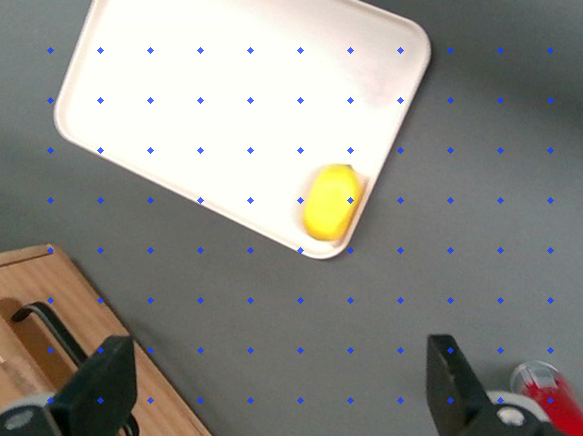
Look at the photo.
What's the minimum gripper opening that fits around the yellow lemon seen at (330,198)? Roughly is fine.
I'd put it at 2 in.
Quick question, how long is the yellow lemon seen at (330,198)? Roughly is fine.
About 3 in.
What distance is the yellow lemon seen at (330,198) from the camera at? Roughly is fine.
The depth is 20 in.
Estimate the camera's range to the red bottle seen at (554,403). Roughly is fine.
It's about 17 in away.
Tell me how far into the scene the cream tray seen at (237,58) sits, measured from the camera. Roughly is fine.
Around 22 in.
